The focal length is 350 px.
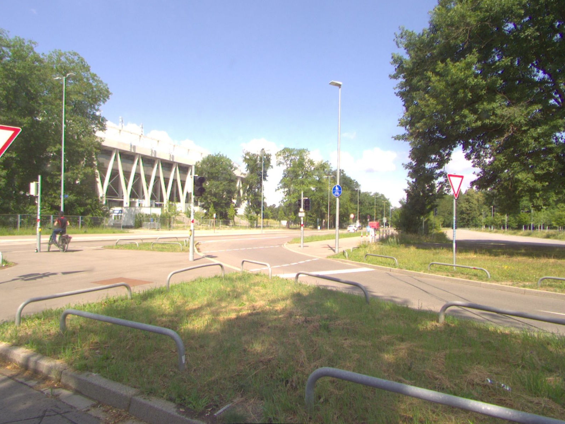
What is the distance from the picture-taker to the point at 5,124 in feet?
24.1

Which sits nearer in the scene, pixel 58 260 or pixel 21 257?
pixel 58 260

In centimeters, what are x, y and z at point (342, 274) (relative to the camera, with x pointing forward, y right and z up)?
(1085, 185, -186)

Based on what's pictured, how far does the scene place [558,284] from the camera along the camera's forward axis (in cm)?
891

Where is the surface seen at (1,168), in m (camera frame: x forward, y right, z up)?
(36.12, -30.47, 4.56)

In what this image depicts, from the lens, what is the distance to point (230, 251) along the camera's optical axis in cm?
1858

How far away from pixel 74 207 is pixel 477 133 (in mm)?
45809

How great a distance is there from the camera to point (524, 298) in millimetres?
8002

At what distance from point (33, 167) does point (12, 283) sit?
4259cm

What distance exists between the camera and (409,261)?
1366 centimetres

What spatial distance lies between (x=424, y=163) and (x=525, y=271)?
8.60 metres

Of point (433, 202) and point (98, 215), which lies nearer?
point (433, 202)

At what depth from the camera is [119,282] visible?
8066 mm

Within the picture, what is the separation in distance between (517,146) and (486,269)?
642 centimetres

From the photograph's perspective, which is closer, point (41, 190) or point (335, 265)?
point (335, 265)

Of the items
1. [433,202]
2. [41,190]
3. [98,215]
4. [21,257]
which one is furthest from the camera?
[98,215]

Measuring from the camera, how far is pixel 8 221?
3637 centimetres

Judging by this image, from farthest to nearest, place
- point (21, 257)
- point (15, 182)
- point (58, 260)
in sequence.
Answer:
point (15, 182)
point (21, 257)
point (58, 260)

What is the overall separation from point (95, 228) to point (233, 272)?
1529 inches

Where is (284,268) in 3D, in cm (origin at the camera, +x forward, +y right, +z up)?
(1164, 5, -183)

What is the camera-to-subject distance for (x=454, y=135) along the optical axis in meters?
18.7

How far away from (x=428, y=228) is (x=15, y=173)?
156 feet

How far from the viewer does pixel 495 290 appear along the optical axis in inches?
352
